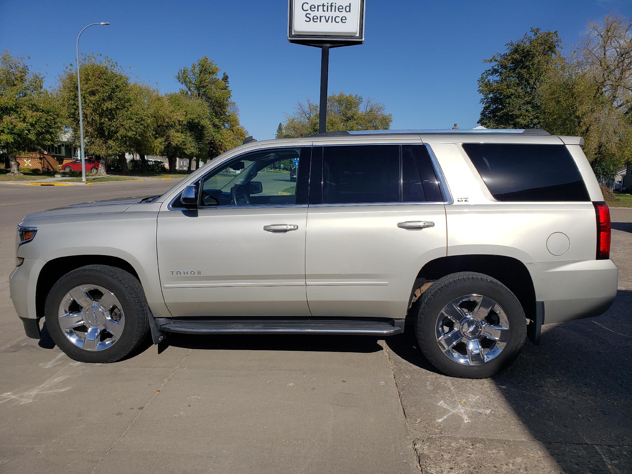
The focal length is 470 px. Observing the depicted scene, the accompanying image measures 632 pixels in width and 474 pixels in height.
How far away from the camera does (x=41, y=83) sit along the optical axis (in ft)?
109

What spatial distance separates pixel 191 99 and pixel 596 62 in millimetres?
47590

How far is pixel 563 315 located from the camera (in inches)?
151

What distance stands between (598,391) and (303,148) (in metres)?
3.11

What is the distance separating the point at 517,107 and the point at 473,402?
43367mm

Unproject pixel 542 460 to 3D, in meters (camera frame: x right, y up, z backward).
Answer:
(1.36, -1.34, -2.81)

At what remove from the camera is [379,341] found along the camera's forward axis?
4.83 meters

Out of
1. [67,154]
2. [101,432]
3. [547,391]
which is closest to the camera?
[101,432]

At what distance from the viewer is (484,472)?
2701 millimetres

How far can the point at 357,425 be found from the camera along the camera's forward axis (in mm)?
3205

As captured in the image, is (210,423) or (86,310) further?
(86,310)

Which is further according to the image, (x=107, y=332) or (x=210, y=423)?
(x=107, y=332)

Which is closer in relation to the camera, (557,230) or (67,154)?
(557,230)

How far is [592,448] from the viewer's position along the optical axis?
9.60 feet

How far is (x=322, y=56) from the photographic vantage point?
29.7ft

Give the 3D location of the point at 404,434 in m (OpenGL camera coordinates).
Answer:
(0.59, -1.30, -3.08)

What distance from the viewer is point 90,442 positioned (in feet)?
9.84

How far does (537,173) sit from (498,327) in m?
1.31

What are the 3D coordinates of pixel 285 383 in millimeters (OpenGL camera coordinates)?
(-250, -1195, -3799)

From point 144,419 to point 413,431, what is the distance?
6.10 ft

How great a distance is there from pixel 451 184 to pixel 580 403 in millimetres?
1927

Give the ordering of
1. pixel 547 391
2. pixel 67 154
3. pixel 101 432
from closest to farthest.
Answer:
pixel 101 432 → pixel 547 391 → pixel 67 154

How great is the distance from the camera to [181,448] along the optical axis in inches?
115
